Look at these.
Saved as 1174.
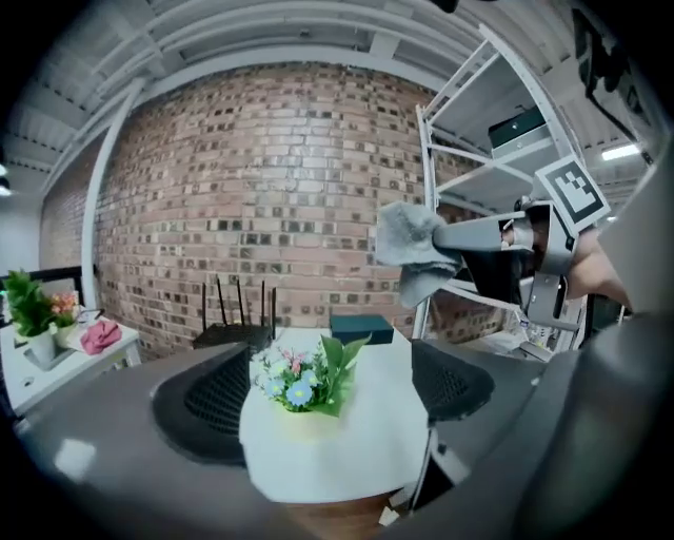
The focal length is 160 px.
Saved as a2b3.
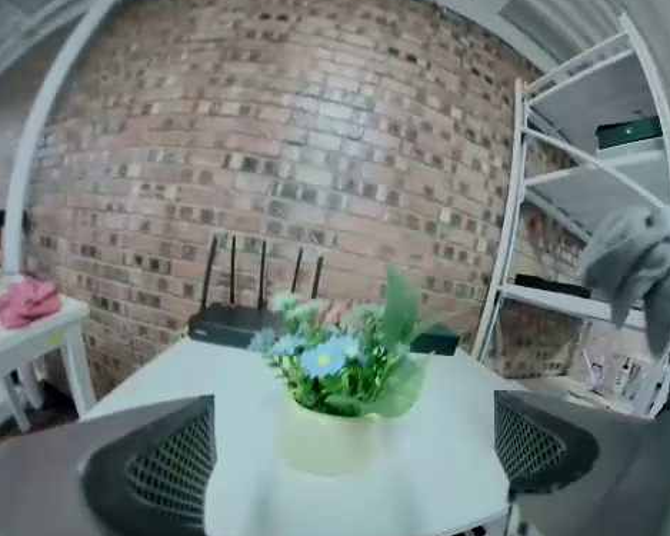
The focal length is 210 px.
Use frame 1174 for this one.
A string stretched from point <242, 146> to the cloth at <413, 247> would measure 86.4 cm.
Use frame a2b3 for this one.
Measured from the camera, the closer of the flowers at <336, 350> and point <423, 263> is the flowers at <336, 350>.
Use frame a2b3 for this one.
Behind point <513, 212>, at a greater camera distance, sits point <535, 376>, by 13.0 cm.
